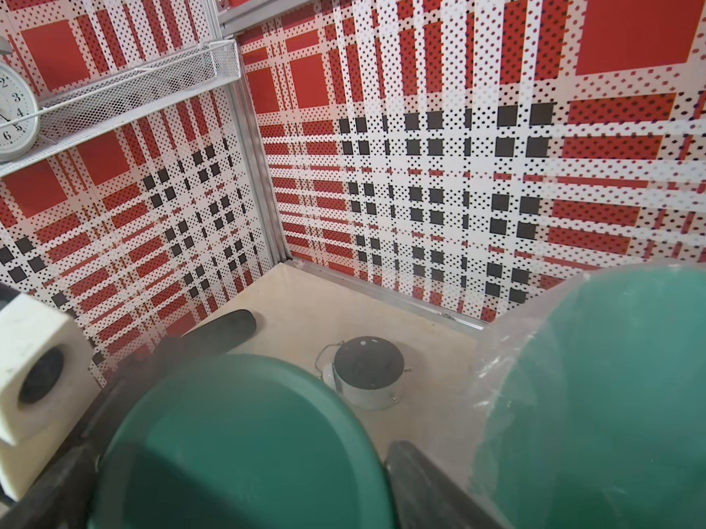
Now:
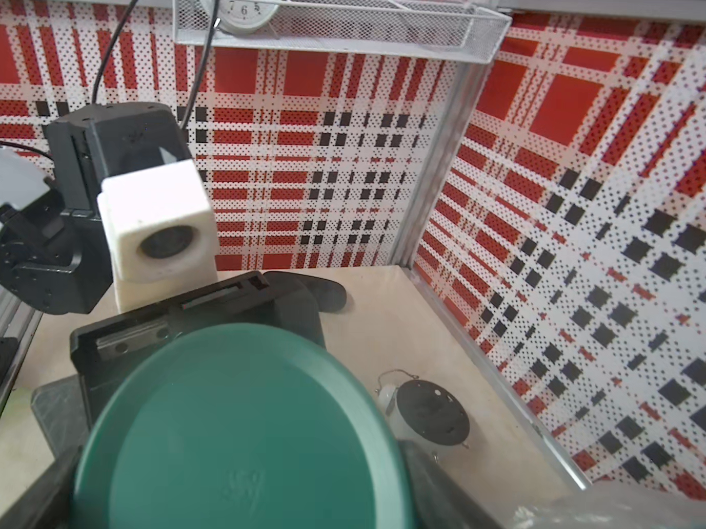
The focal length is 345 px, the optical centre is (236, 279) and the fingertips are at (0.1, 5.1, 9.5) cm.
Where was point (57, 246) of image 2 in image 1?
out of view
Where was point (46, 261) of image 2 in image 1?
out of view
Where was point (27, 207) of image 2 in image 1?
out of view
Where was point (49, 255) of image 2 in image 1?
out of view
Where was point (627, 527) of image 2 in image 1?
[510, 355]
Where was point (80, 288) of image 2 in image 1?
out of view
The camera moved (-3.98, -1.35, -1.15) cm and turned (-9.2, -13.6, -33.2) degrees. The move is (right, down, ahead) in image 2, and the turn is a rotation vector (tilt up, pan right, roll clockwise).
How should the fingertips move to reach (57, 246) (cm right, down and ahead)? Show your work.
Match in image 1: out of view, so can't triangulate
Estimated depth ≈ 23.8 cm
Right of the camera = (x - centre x) · depth / focal length = (57 - 236) · 23.8 / 345 = -12.3 cm
Down from the camera = (y - centre y) · depth / focal length = (246 - 279) · 23.8 / 345 = -2.3 cm
Offset = (right, down, depth) - fingertips = (-12.3, -2.3, 23.8) - (0.1, 5.1, 9.5) = (-12.4, -7.4, 14.3) cm
Between the fingers? no
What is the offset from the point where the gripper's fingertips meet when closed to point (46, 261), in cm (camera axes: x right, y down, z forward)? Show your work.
Match in image 1: out of view, so can't triangulate
Estimated depth ≈ 23.7 cm
Right of the camera = (x - centre x) · depth / focal length = (46 - 236) · 23.7 / 345 = -13.1 cm
Down from the camera = (y - centre y) · depth / focal length = (261 - 279) · 23.7 / 345 = -1.2 cm
Offset = (right, down, depth) - fingertips = (-13.1, -1.2, 23.7) - (0.1, 5.1, 9.5) = (-13.2, -6.3, 14.2) cm
Between the fingers? no
